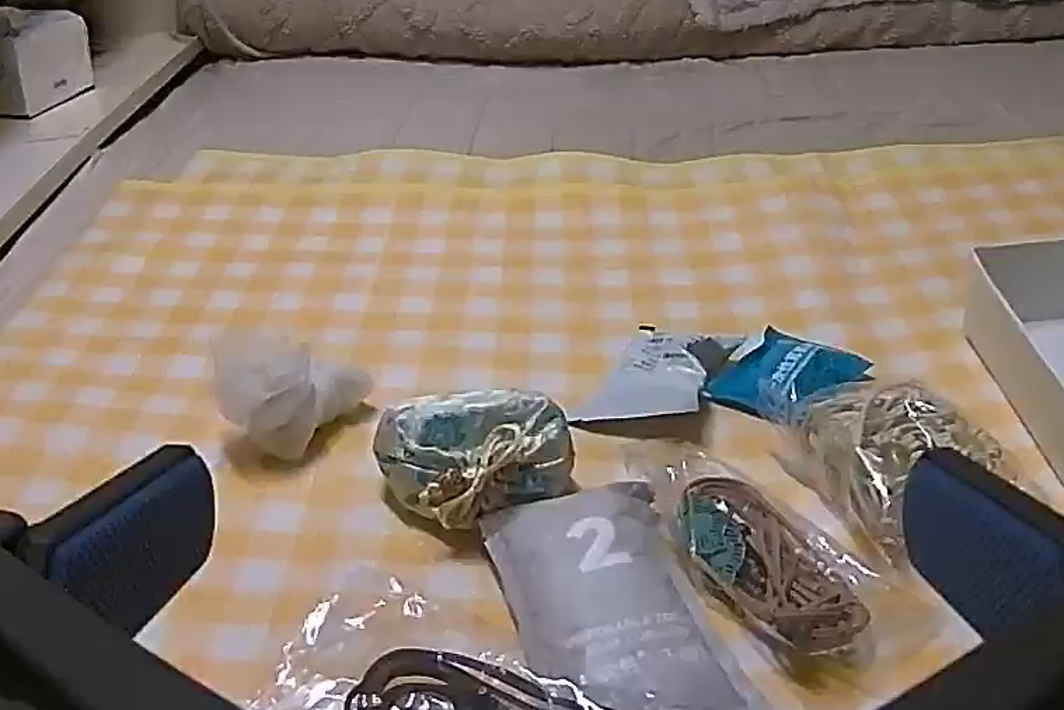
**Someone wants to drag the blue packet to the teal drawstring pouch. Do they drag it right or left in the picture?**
left

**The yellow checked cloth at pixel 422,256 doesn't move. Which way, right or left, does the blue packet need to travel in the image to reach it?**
left

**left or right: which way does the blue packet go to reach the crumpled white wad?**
left

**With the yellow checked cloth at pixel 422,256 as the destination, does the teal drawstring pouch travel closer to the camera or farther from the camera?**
farther

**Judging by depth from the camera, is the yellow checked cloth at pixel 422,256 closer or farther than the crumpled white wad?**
farther

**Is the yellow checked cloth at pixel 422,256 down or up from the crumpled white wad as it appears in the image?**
up

